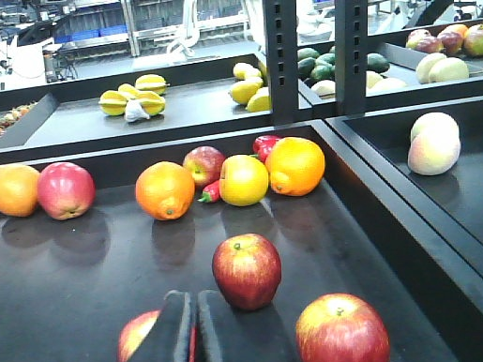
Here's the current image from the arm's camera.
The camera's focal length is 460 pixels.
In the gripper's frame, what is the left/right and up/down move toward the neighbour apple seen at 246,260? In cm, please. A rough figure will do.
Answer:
Right by 6cm, down by 15cm.
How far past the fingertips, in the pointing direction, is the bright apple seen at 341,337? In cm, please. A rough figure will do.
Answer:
~20cm.
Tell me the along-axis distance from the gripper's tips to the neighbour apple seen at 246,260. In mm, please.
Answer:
~334mm.
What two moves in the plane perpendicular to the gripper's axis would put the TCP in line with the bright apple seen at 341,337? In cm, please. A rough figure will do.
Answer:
Right by 12cm, down by 15cm.
